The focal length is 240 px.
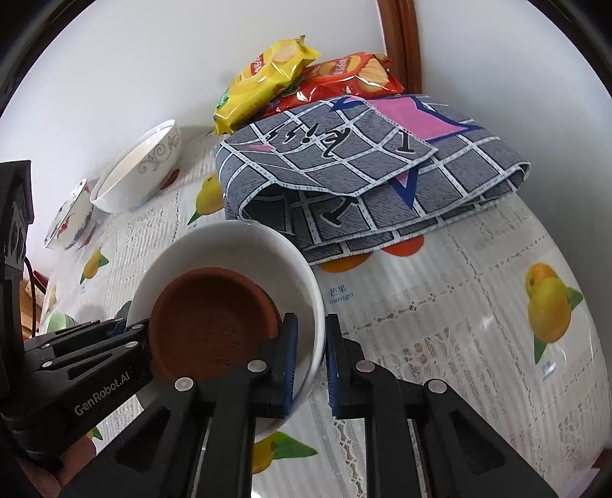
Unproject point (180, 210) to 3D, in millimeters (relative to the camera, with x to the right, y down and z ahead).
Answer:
(-161, -63, 254)

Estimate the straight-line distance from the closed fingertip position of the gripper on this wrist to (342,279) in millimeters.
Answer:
47

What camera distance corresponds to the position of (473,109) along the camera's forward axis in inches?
10.42

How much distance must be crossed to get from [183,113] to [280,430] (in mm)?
507

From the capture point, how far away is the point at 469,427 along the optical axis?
44mm

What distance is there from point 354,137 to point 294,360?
0.20 m

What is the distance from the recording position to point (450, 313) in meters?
0.13

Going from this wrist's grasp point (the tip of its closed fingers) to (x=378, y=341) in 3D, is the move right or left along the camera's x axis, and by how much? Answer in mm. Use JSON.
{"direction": "right", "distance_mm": 41}

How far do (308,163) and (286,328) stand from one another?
0.14m

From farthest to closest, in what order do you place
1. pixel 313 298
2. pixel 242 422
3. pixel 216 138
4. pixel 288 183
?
pixel 216 138 → pixel 288 183 → pixel 313 298 → pixel 242 422

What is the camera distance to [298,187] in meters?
0.13

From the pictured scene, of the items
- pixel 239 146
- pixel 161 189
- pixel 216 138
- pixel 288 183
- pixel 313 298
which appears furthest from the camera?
pixel 216 138

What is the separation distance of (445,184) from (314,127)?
0.13 meters

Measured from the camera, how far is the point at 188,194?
0.867 ft

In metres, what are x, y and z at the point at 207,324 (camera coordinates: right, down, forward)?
(-0.058, 0.035, 0.120)

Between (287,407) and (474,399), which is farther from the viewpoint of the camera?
(474,399)

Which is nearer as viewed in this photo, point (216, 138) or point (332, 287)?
point (332, 287)

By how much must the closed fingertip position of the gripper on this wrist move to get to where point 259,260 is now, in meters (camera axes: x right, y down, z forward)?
(-0.030, -0.037, 0.003)

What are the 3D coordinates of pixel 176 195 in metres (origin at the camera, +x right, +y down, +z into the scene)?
(-0.180, -0.088, 0.272)

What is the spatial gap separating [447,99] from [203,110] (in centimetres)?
46.9

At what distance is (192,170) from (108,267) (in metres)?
0.19

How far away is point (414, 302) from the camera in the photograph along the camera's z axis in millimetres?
143

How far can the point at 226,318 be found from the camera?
12.1 centimetres

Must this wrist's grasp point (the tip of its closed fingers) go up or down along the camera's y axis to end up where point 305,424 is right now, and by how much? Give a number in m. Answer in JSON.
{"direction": "down", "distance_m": 0.063}

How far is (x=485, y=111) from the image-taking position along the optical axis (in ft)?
0.80

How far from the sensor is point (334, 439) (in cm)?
11.1

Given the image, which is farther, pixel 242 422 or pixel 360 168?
pixel 360 168
